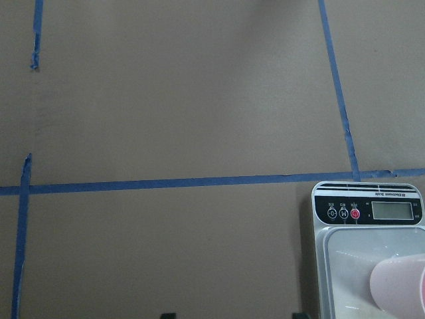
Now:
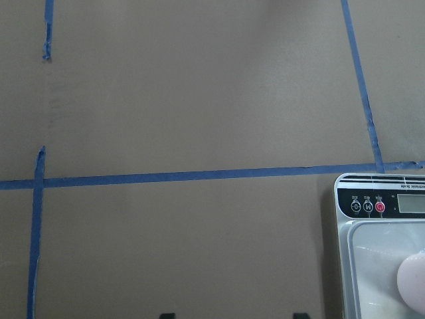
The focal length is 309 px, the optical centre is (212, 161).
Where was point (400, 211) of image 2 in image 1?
[374, 218]
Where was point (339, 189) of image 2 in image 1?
[316, 197]
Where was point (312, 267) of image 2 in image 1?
[290, 271]
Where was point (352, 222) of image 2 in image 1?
[329, 228]
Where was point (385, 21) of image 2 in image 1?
[363, 36]
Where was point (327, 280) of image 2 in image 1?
[305, 284]
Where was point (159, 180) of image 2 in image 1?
[143, 187]
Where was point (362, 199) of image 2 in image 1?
[339, 206]
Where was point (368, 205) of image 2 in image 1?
[343, 211]
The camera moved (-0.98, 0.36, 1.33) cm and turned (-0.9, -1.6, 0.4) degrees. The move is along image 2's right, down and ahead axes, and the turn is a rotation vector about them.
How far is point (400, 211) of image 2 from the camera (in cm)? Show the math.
Match in image 1: (374, 218)
Lens distortion: small
Without the rotation = (374, 218) rotated by (0.9, 1.6, -0.4) degrees = (385, 213)
Disparity in x = 385 - 400 = -15 px
Pixels from centre = 385 - 212 = 173 px
Depth = (focal length * move right - pixels from centre * move ahead) / disparity = (309 * (-0.98) - 173 * 1.33) / (-15) = (-302.82 - 230.09) / (-15) = -532.91 / (-15) = 35.5 cm
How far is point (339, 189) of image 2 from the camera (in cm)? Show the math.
Match in image 1: (316, 197)
Lens distortion: small
Without the rotation = (316, 197) rotated by (0.9, 1.6, -0.4) degrees = (326, 192)
Disparity in x = 326 - 339 = -13 px
Pixels from centre = 326 - 212 = 114 px
Depth = (focal length * move right - pixels from centre * move ahead) / disparity = (309 * (-0.98) - 114 * 1.33) / (-13) = (-302.82 - 151.62) / (-13) = -454.44 / (-13) = 35.0 cm
